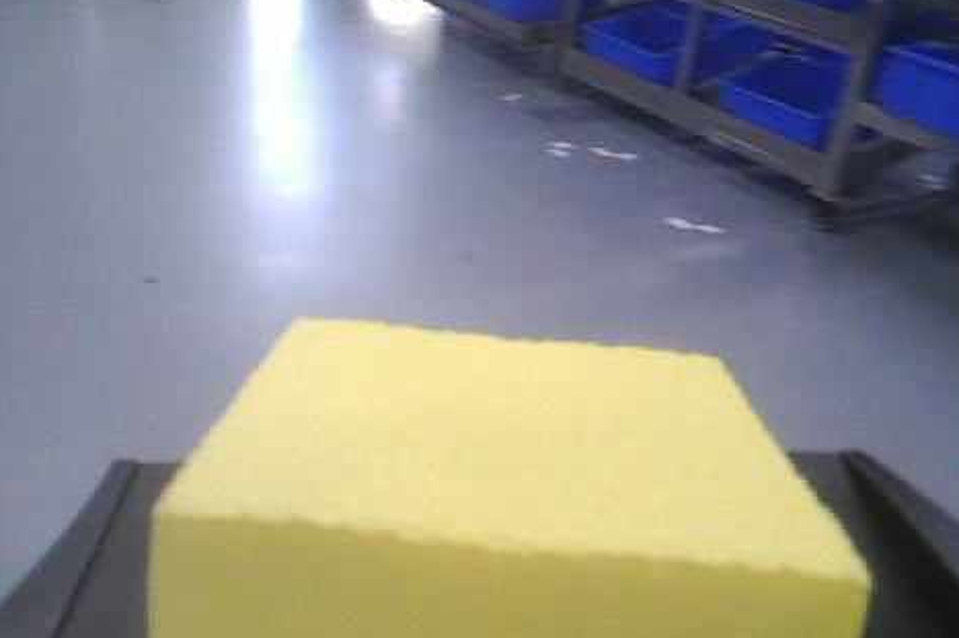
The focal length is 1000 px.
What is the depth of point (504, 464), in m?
0.084
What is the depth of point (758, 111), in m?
3.199
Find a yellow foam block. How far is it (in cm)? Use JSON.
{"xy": [500, 591], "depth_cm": 7.5}
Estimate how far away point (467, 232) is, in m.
2.618
